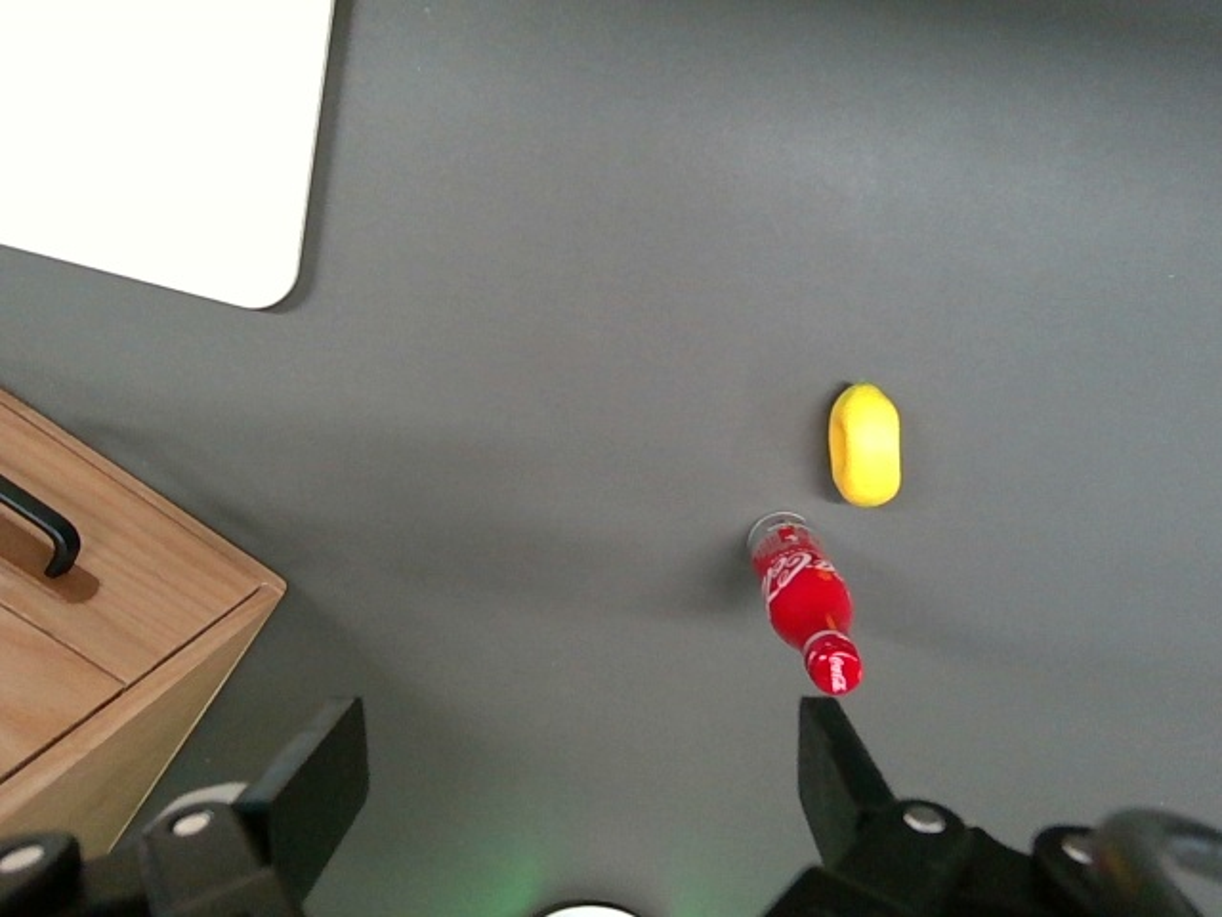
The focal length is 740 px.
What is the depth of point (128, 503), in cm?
53.8
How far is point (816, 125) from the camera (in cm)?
48.3
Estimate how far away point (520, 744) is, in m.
0.611
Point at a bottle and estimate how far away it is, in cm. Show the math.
Position in the image: (806, 604)
Edges: (770, 623), (847, 584)
Apparent span = sqrt((847 - 770)**2 + (623 - 584)**2) = 86 px
Real span ~ 5.3 cm
Depth = focal length * real span / apparent span = 740 * 5.3 / 86 = 45.6 cm
